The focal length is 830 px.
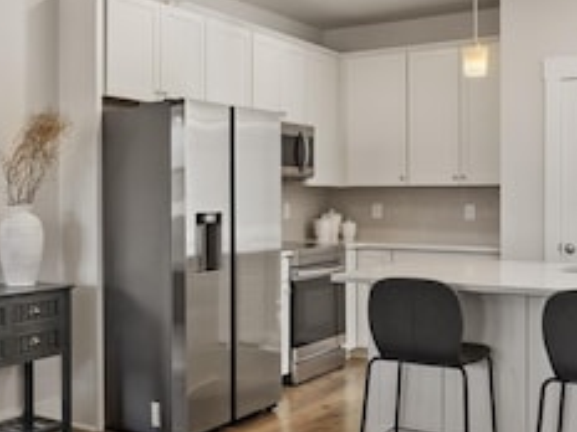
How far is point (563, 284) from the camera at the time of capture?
3.56 meters

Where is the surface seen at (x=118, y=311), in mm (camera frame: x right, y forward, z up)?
(-943, 4509, -525)

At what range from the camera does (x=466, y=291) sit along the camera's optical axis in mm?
3799

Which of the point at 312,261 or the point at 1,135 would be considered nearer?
the point at 1,135

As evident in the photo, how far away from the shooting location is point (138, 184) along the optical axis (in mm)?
4408

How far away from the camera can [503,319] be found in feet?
12.7

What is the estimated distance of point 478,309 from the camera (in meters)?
3.92

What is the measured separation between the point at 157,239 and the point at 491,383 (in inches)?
70.9

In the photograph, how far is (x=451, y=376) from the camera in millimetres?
4002

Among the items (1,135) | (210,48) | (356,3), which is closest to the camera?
(1,135)

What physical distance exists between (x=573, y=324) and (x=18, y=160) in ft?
9.11

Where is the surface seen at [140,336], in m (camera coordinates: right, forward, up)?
(-0.81, 4.44, -0.65)

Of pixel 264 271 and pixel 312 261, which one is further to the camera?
pixel 312 261

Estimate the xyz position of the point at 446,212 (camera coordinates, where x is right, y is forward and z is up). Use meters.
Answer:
(1.28, 6.87, 0.03)

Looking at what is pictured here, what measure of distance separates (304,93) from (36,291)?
10.1 feet

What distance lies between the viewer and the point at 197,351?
4397 mm

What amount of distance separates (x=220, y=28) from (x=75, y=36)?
121cm

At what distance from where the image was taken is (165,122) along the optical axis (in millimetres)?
4285

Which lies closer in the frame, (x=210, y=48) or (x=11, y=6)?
(x=11, y=6)

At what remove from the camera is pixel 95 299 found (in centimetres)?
453

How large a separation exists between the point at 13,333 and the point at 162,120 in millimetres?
1313

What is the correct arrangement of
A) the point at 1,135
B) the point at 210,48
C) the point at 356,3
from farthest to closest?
the point at 356,3 > the point at 210,48 > the point at 1,135

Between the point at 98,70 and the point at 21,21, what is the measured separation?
19.4 inches
